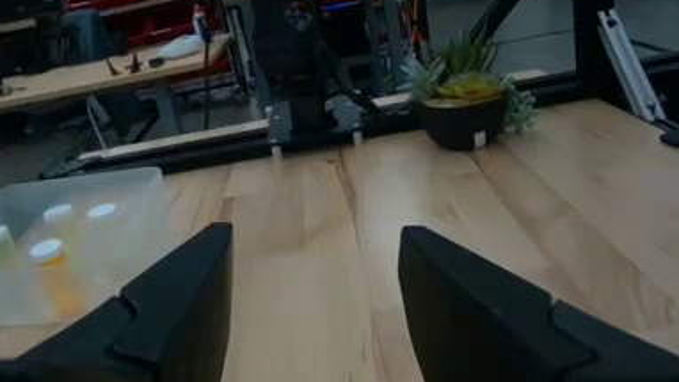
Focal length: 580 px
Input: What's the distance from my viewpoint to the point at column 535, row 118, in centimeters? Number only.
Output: 74.0
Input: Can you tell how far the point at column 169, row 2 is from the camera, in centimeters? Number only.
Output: 350.8
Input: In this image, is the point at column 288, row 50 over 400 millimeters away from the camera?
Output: yes
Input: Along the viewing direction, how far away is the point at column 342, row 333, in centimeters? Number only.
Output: 40.4
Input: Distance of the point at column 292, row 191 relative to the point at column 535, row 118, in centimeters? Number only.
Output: 32.3
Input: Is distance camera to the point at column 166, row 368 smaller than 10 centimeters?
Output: yes
